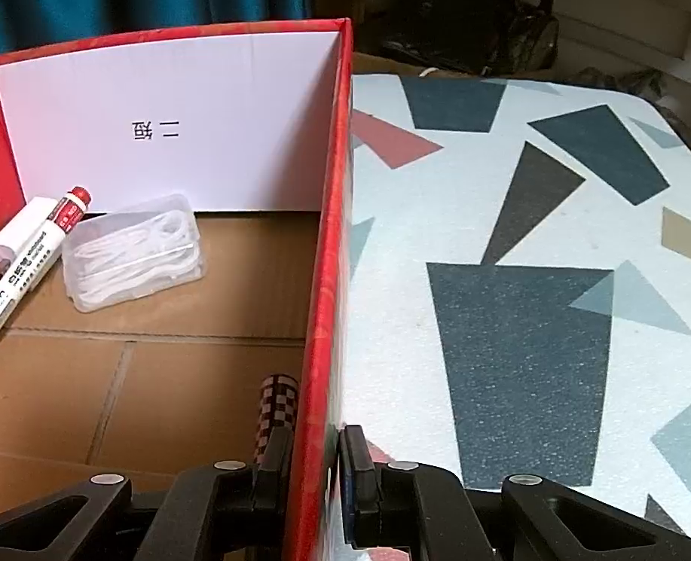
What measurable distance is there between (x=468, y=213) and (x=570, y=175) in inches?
4.16

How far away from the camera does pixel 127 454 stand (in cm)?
23.1

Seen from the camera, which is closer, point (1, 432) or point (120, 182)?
point (1, 432)

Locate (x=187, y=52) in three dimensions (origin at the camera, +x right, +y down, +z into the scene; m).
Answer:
(-0.084, -0.124, 0.277)

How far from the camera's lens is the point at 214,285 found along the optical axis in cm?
30.4

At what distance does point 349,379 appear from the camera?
0.270 m

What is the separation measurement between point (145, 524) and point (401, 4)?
0.963m

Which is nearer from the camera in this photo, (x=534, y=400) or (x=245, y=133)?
(x=534, y=400)

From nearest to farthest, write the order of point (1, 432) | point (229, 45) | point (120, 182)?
point (1, 432)
point (229, 45)
point (120, 182)

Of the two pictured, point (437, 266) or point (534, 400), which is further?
point (437, 266)

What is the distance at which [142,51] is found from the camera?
10.85 inches

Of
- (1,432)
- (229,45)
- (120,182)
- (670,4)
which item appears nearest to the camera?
(1,432)

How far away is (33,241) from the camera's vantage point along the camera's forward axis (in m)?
0.296

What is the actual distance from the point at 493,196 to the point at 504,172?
0.117ft

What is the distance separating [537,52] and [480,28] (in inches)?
4.73

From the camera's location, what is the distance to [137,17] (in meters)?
0.516

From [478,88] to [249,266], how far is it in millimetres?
312

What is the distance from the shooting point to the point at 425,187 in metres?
0.382

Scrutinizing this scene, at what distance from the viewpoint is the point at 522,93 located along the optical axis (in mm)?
498

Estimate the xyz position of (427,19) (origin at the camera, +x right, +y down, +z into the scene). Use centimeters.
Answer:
(13.8, -43.2, 85.3)

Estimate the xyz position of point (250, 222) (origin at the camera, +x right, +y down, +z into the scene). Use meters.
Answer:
(-0.058, -0.035, 0.338)

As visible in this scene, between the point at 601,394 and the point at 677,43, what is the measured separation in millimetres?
941

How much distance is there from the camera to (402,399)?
262 millimetres
